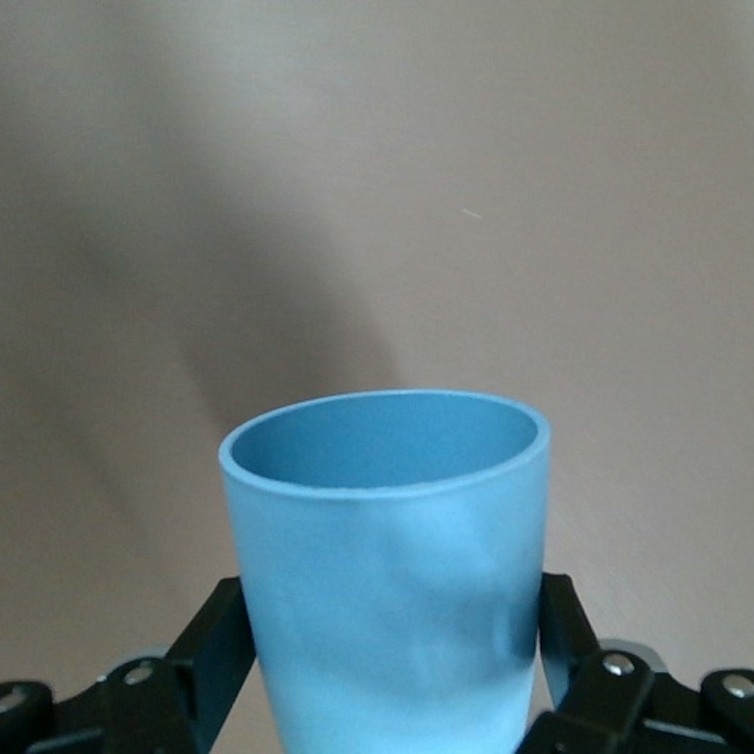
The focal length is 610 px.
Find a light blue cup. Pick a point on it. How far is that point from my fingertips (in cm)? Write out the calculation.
Where the fingertips would meet: pixel (397, 600), depth ≈ 16.4 cm
Light blue cup: pixel (387, 509), depth ≈ 10.9 cm
Ahead = object depth − fingertip depth = 10.9 − 16.4 = -5.5 cm
Right of the fingertips ≈ 0.2 cm
Down from the fingertips ≈ -3.6 cm
Straight-line distance = √(ahead² + right² + down²) = √((-5.5)² + 0.2² + (-3.6)²) = 6.6 cm
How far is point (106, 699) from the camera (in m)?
0.104
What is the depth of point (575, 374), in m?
0.334
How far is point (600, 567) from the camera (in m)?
0.332
